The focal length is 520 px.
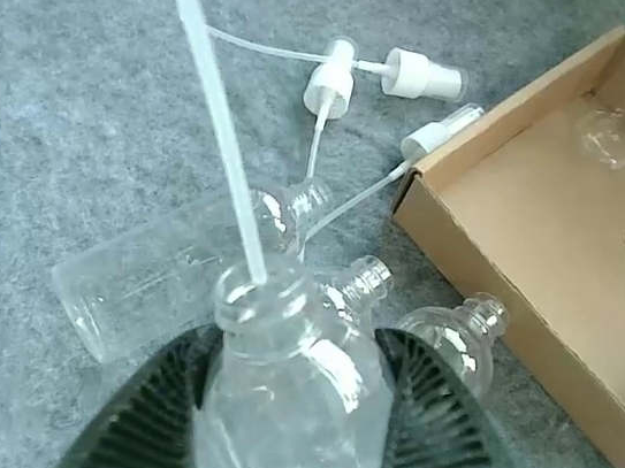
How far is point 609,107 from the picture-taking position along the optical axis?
280 mm

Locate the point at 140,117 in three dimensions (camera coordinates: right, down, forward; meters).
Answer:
(-0.084, -0.057, 0.255)

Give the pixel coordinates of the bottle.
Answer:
(288,411)

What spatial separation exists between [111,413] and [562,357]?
16.4 centimetres

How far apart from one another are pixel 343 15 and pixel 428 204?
0.477ft

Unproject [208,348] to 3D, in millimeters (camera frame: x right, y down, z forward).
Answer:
(-22, 25, 111)

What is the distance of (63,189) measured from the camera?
0.773 feet

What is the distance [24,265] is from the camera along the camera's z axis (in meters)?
0.22

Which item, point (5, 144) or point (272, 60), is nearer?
point (5, 144)

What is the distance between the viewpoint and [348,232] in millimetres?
240

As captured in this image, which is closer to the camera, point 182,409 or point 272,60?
point 182,409

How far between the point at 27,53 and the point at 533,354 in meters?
0.28

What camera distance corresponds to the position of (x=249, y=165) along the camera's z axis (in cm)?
25.0

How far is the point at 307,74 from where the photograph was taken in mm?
277

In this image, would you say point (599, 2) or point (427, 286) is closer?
point (427, 286)

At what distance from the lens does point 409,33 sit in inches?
11.65

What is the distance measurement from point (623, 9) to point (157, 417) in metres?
0.36

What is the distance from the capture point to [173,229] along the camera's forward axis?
0.23 metres
